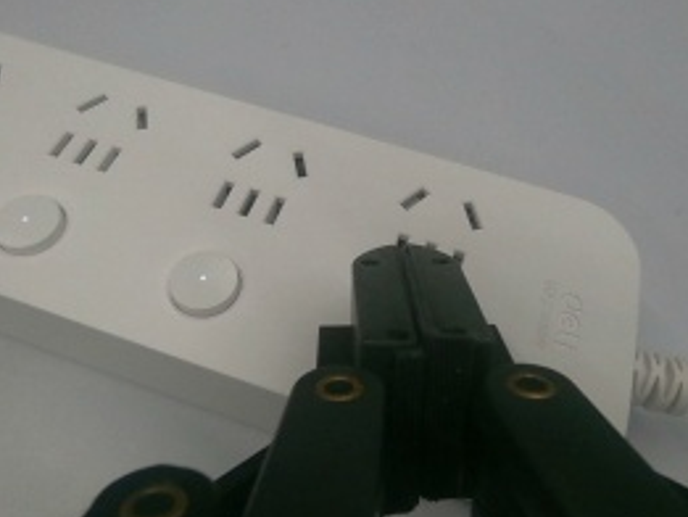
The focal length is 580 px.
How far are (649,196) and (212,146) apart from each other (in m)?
0.13

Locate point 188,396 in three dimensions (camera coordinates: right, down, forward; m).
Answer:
(-0.036, 0.032, 0.131)

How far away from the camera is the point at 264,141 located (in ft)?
0.45

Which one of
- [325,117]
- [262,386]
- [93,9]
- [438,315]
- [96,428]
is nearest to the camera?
[438,315]

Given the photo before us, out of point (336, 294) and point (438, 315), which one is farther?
point (336, 294)

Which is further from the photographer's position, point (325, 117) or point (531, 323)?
point (325, 117)

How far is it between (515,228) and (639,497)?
0.08m

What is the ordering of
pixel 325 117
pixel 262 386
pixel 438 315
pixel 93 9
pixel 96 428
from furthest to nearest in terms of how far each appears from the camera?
1. pixel 93 9
2. pixel 325 117
3. pixel 96 428
4. pixel 262 386
5. pixel 438 315

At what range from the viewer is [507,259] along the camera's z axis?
0.12 meters

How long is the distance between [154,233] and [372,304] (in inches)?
2.45

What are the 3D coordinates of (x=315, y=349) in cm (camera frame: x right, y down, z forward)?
(-0.6, 1.8, 11.2)

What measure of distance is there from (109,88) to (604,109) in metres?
0.15

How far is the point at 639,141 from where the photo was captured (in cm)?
18.6

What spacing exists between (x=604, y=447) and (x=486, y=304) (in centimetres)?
5.9

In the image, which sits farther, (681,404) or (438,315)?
(681,404)

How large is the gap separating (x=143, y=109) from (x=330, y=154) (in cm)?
4.9

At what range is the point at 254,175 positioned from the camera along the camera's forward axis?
133 millimetres

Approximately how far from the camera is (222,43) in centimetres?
20.0

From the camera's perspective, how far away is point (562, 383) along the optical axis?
71mm

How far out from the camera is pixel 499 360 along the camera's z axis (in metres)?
0.08

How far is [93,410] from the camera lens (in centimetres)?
13.5

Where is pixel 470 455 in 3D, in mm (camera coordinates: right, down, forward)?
(17, 26, 77)

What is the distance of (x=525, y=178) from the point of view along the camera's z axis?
17.6 centimetres
